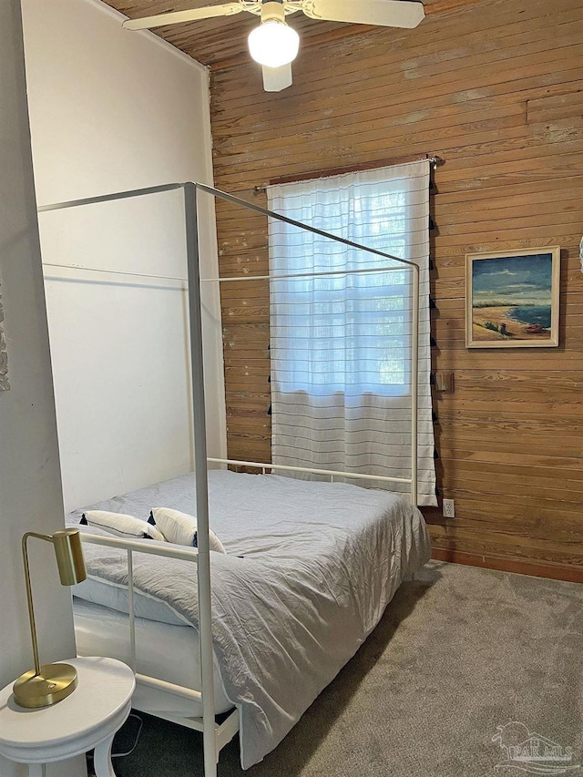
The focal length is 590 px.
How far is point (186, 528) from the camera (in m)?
2.148
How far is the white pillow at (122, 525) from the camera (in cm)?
223.8
